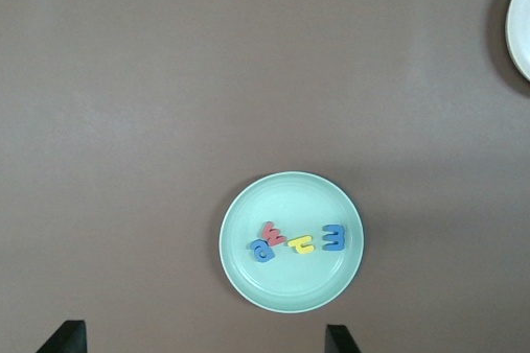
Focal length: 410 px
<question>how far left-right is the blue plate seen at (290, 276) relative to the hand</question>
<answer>The lateral move that lines the hand up with the blue plate seen at (290, 276) is 3.7 in to the right.</answer>
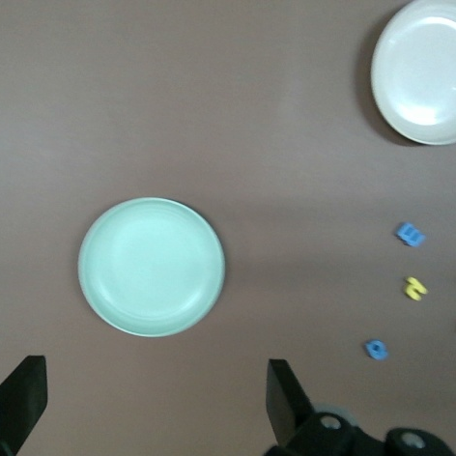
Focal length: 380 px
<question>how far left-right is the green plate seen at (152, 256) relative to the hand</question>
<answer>The lateral move that lines the hand up with the green plate seen at (152, 256) is 1.3 in to the left.</answer>
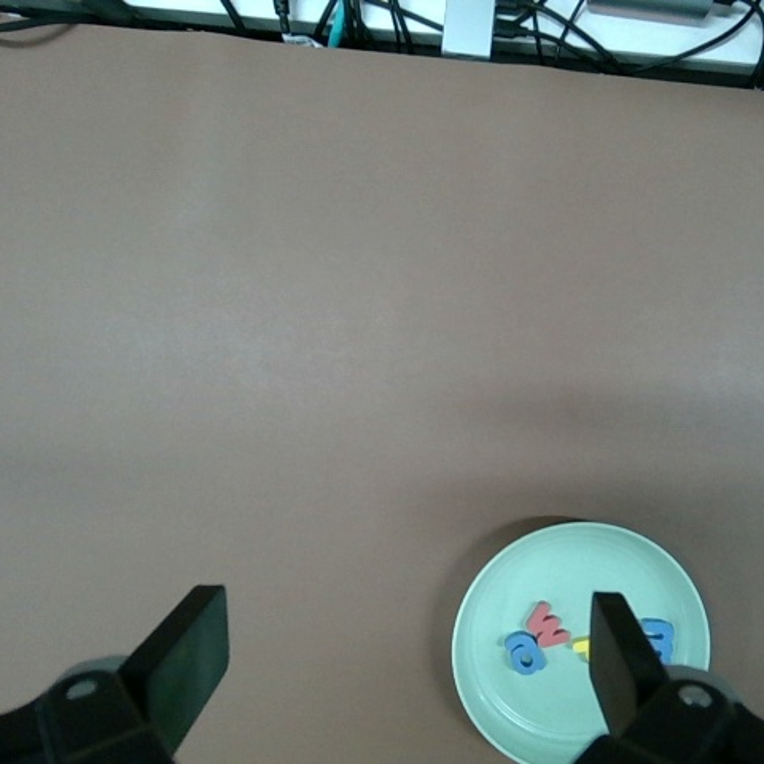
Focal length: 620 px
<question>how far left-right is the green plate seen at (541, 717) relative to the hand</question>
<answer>The lateral move that lines the hand up with the green plate seen at (541, 717) is 3.3 in to the right.</answer>
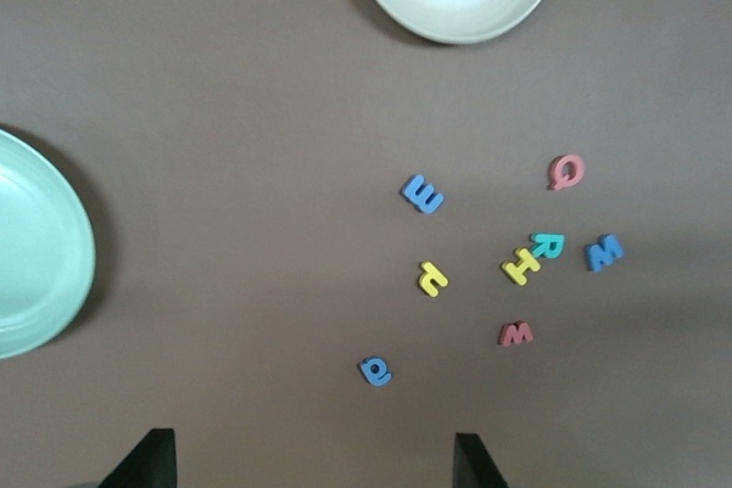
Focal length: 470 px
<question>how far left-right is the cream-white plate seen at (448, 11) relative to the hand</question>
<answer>The lateral move that lines the hand up with the cream-white plate seen at (448, 11) is 4.0 in to the right.</answer>
